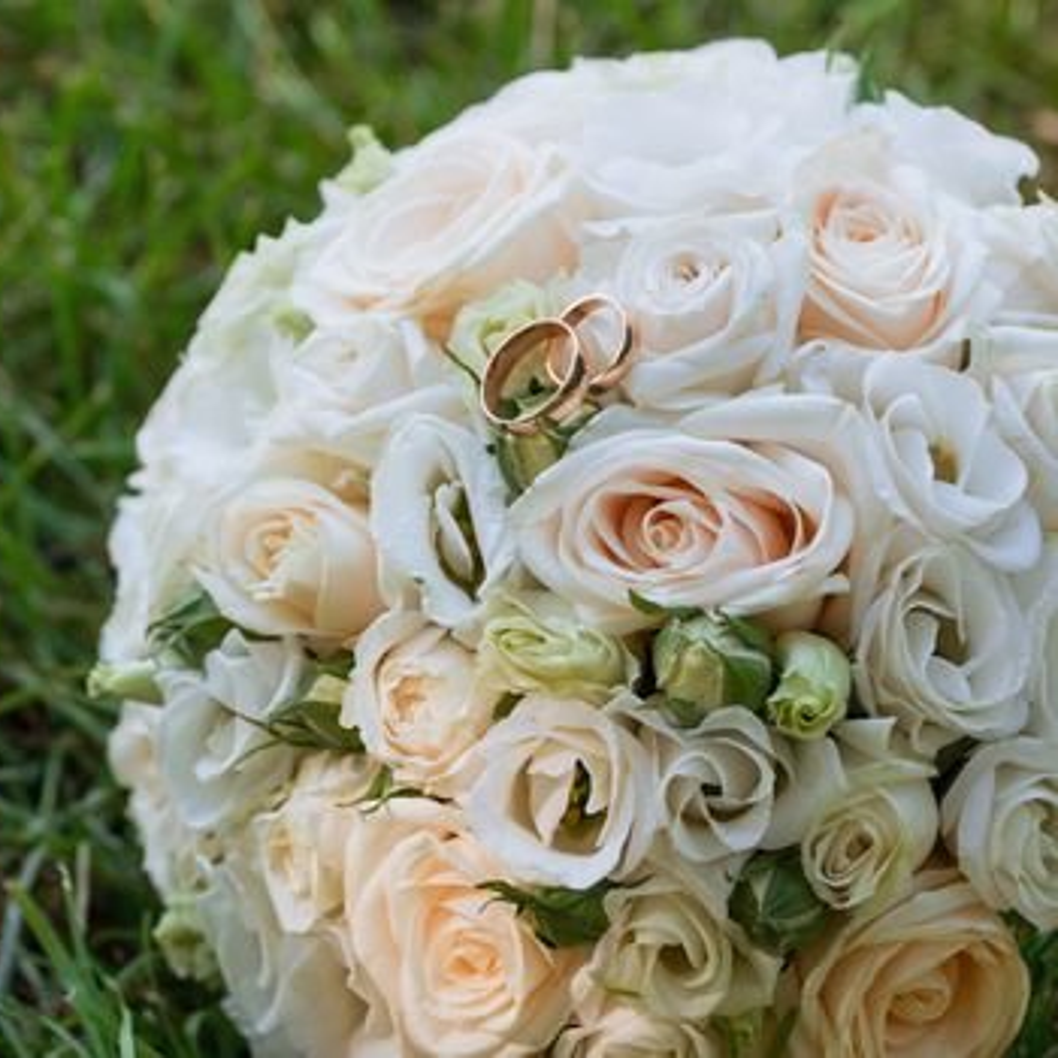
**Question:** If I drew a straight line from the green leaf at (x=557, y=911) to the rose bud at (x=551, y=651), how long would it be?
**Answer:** 52 millimeters.

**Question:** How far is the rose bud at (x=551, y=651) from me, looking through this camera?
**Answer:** 725 millimeters.

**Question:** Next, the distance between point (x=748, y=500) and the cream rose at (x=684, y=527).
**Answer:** 13 millimeters.

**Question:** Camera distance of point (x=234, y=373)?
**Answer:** 830 millimeters.

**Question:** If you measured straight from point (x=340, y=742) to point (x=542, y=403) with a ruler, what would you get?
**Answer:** 84 millimeters.

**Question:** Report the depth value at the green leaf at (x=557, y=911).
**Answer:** 739 millimeters.

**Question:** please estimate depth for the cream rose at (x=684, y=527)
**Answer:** 729 millimeters.

